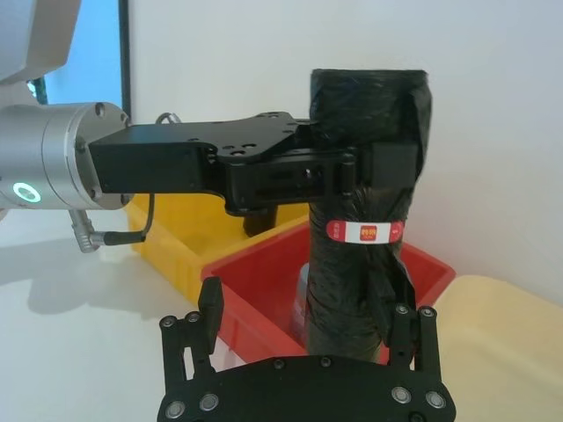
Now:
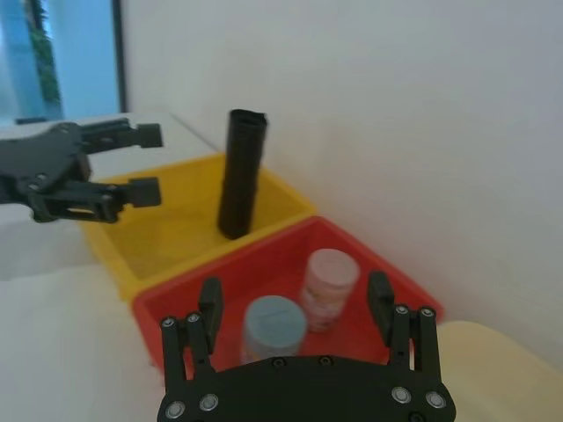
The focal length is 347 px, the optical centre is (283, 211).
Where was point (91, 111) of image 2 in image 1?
hidden
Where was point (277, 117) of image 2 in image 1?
hidden
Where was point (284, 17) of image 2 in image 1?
[290, 53]
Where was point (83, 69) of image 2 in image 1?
hidden
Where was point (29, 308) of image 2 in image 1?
[96, 298]
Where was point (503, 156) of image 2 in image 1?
[484, 141]
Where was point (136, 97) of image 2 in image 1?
hidden
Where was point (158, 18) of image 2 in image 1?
[168, 65]
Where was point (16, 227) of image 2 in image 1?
[67, 237]
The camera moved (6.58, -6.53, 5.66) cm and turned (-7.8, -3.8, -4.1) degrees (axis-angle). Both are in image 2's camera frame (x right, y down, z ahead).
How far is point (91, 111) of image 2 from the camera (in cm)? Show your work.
Match in image 1: hidden, so can't triangulate
Depth ≈ 111.8 cm
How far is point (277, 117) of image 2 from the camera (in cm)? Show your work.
Match in image 1: hidden, so can't triangulate
Depth ≈ 51.6 cm
